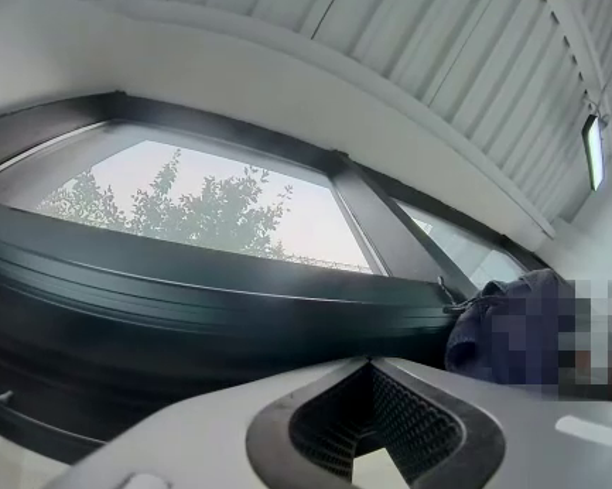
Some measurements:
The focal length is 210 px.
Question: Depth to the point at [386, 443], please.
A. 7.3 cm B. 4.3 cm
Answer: A

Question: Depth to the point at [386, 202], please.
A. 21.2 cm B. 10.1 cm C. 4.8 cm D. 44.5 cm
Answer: D

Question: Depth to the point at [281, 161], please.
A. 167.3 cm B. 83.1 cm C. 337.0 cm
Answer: B

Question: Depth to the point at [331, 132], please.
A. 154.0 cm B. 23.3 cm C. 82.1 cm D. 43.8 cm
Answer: C

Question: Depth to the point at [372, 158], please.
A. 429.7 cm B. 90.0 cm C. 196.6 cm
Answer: B

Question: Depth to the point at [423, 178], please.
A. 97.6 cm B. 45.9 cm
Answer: A

